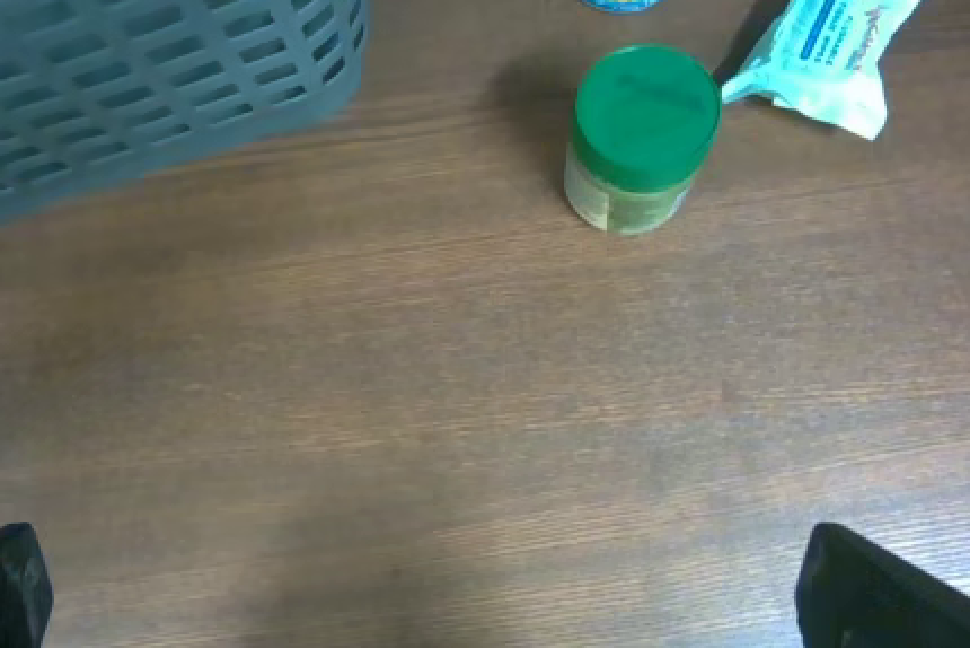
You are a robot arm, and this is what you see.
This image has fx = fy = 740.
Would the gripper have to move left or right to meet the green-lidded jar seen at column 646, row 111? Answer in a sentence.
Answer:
Measured against the claw, the green-lidded jar seen at column 646, row 111 lies right.
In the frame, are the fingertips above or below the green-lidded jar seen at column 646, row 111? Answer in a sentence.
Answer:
In the frame, the fingertips are below the green-lidded jar seen at column 646, row 111.
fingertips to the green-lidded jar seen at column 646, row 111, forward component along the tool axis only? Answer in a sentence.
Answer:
To be level with the green-lidded jar seen at column 646, row 111, the gripper must still advance 27.0 cm.
